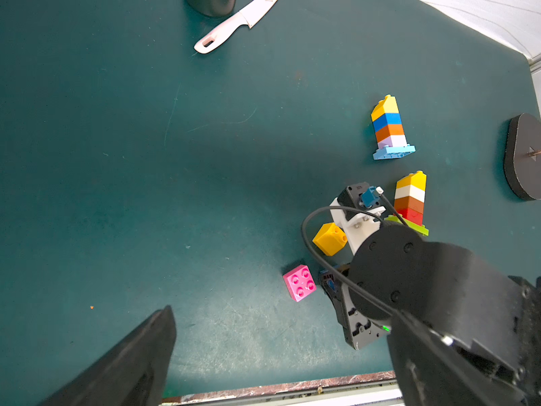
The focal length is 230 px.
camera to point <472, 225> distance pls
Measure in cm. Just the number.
41.3
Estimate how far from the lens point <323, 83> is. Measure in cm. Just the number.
37.4
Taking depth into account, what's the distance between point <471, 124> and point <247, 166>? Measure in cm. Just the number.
50.0
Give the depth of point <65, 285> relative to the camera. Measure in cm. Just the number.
24.8
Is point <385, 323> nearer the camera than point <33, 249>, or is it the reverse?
point <385, 323>
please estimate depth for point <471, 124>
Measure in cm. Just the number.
46.0
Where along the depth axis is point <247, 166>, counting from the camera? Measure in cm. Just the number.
31.6
